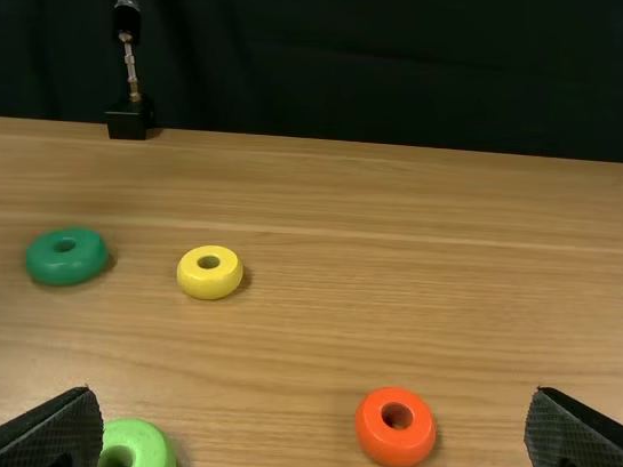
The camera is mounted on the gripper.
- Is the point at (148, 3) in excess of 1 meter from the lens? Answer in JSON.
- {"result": false}
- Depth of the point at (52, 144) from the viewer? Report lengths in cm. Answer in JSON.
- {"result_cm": 53.9}
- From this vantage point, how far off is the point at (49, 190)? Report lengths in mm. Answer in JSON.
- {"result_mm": 448}
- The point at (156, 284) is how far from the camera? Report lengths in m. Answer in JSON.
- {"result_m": 0.339}
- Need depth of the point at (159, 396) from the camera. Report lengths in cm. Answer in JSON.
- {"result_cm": 25.7}
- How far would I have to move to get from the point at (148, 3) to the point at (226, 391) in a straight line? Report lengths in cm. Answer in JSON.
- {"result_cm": 59.3}
